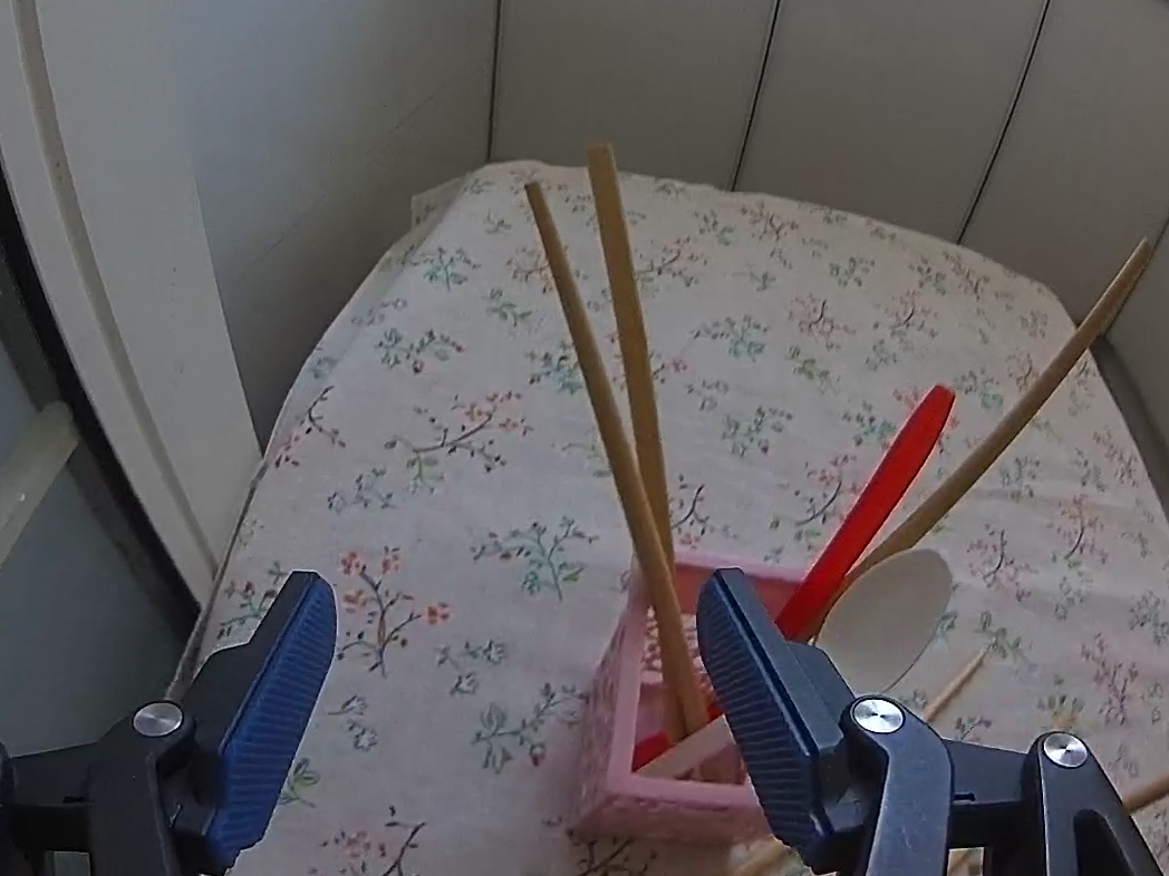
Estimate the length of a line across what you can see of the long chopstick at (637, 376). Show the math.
Actual size: about 11.5 cm
Edge pixels: (599, 144), (668, 556)
Size in pixels = sqrt((668 - 599)^2 + (556 - 144)^2) = 418 px
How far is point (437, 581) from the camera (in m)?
0.30
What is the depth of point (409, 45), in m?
0.67
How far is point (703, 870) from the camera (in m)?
0.21
